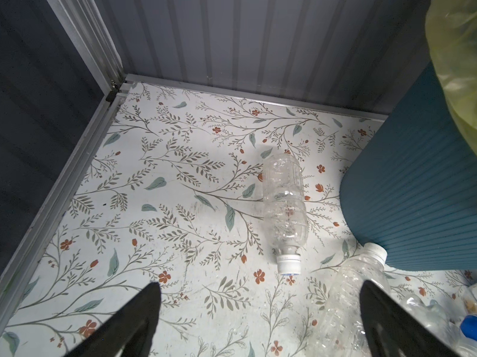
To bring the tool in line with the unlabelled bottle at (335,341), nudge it right.
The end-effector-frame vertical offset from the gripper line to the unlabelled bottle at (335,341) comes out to 208 mm down.
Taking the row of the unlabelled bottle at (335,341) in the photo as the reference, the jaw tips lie above it.
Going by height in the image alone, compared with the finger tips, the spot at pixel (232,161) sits higher.
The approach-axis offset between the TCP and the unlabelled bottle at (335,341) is 83 mm.
